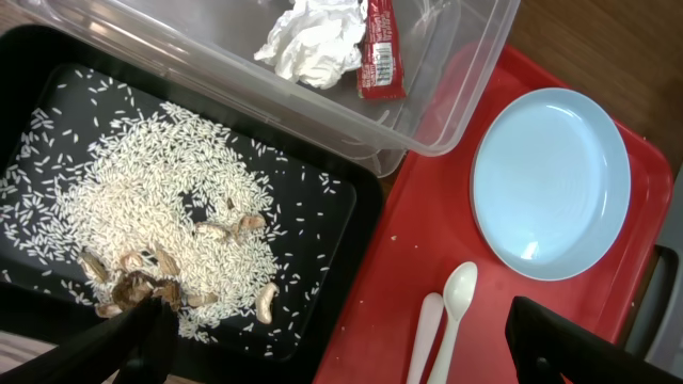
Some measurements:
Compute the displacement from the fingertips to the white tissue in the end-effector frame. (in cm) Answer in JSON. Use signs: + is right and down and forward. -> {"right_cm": -2.2, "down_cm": -5.3, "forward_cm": 21.0}
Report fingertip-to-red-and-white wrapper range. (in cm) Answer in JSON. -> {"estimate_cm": 22.8}
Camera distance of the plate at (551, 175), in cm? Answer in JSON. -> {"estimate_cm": 35.3}
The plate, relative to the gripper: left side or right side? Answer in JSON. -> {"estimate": "right"}
